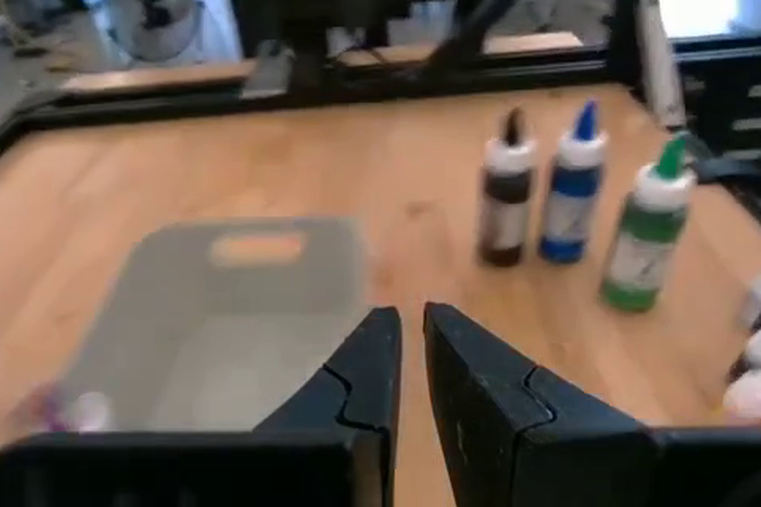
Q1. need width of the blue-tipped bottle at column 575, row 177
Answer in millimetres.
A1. Roughly 30 mm.

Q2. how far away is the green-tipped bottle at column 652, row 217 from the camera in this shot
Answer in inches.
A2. Somewhere near 11.2 in.

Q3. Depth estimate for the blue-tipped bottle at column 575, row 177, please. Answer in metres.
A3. Around 0.324 m.

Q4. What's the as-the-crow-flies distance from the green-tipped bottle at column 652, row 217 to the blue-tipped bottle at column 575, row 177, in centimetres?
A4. I get 5.5 cm.

